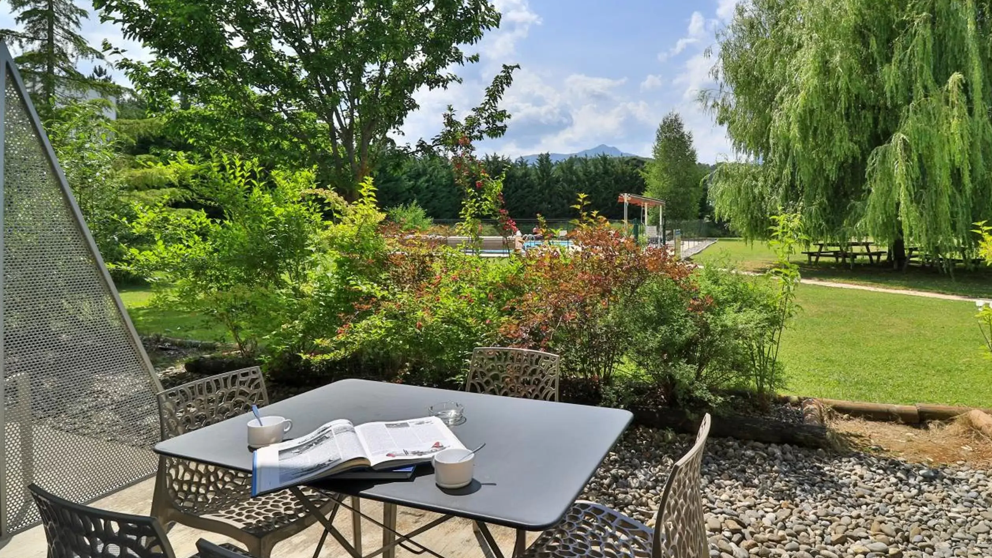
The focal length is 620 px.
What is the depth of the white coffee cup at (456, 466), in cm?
151.9
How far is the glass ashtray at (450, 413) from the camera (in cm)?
204.3
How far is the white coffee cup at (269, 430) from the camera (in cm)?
181.1
